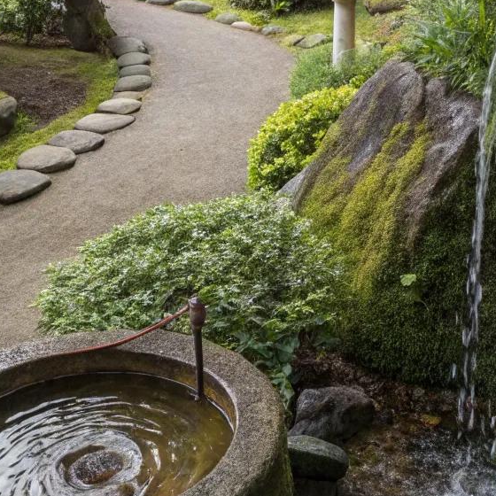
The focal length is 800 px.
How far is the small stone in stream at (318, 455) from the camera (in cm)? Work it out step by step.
Edges: (288, 458), (347, 458)
Real size ≈ 27.9 cm
Size in pixels = 347 − 288 = 59 px
Depth = focal length × real size / size in pixels = 800 × 27.9 / 59 = 378.3 cm
